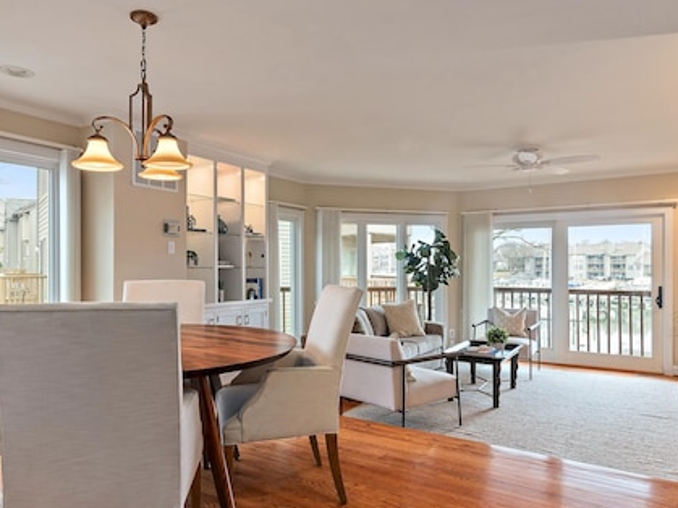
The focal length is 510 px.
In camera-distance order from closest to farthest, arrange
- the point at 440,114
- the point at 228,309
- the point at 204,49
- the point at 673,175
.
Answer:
the point at 204,49 → the point at 440,114 → the point at 228,309 → the point at 673,175

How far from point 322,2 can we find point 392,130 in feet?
7.58

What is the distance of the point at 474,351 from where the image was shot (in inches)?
190

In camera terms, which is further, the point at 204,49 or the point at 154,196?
the point at 154,196

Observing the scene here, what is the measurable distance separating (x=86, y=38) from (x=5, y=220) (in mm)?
1855

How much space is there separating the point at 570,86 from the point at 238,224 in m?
3.21

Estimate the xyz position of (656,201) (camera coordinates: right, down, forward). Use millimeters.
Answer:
(3770, -618, 6252)

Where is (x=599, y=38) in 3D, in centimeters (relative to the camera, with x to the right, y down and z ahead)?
(136, -112, 275)

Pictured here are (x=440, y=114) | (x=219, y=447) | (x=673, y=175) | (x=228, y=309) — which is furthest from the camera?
(x=673, y=175)

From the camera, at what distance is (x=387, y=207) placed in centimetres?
742

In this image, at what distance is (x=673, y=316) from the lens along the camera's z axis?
6173 millimetres

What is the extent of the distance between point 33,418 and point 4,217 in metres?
2.95

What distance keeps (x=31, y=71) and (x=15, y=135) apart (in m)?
0.82

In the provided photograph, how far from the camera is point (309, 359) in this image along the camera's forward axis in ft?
8.68

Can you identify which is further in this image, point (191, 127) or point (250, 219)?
point (250, 219)

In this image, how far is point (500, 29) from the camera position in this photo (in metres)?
2.65

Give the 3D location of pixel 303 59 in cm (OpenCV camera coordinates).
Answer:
(-21, -113, 301)

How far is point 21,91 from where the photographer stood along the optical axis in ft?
11.5

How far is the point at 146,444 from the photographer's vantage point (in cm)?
153

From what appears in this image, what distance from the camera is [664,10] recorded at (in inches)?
96.9

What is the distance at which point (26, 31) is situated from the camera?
2.60 m

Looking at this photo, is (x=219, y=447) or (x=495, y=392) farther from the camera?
(x=495, y=392)

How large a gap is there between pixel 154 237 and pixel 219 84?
1.55 m
